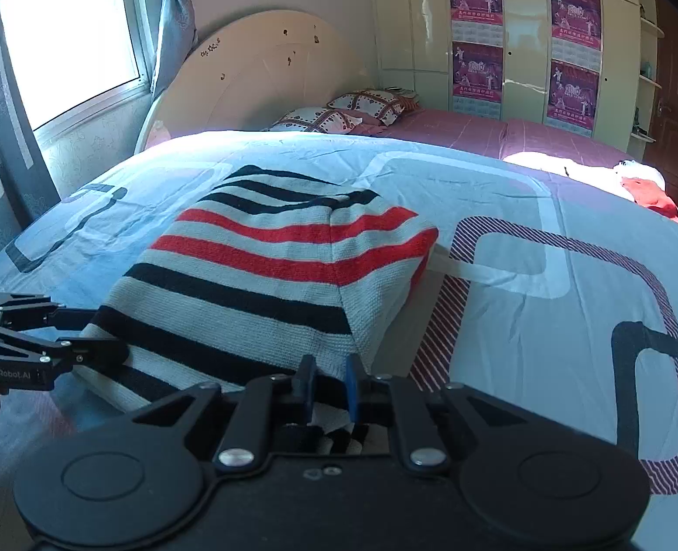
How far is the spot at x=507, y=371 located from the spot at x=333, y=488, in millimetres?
186

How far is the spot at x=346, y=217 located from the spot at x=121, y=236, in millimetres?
345

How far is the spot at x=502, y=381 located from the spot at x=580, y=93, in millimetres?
2669

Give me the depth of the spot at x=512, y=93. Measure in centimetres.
195.3

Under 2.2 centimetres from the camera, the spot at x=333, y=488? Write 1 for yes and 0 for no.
0

